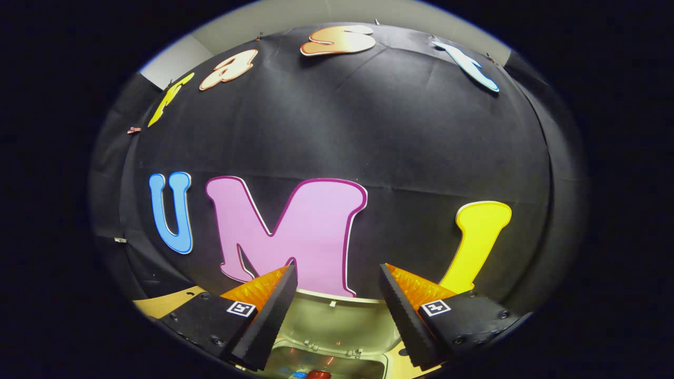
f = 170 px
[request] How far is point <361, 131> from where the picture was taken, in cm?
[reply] Around 25.0 cm
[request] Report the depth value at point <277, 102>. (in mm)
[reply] Around 267 mm
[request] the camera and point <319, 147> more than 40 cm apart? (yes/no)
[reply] No
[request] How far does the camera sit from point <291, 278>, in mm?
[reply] Around 128 mm
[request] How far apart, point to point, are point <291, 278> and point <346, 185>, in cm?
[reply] Around 17.0 cm
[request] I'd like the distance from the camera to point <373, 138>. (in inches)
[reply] Around 9.7 in
